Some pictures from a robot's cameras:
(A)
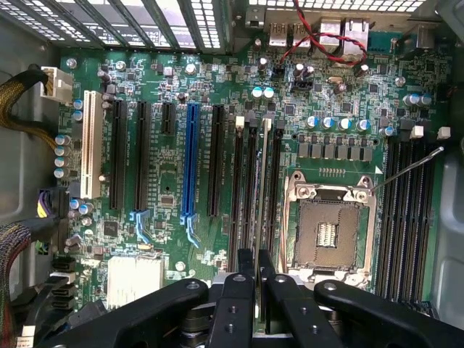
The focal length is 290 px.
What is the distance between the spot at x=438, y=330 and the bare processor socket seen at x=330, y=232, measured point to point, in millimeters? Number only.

162

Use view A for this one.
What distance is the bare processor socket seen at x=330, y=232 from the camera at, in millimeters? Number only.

237

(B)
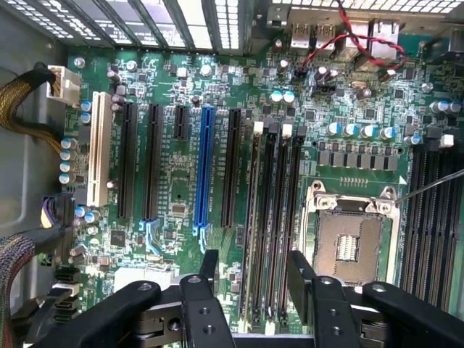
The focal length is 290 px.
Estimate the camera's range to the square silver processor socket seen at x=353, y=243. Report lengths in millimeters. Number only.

223

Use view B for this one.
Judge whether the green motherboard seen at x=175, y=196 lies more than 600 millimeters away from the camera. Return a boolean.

False

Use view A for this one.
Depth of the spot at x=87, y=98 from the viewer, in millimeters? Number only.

224

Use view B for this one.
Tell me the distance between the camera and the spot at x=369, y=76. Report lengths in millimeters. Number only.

219

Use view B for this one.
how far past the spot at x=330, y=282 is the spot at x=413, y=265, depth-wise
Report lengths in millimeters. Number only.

117

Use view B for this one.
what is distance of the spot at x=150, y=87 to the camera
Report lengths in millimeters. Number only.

225

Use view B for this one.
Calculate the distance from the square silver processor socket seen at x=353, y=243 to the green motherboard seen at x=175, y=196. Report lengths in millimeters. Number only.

146

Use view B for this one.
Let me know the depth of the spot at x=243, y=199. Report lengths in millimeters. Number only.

226

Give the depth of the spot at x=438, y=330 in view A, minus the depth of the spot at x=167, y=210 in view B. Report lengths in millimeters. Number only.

-151

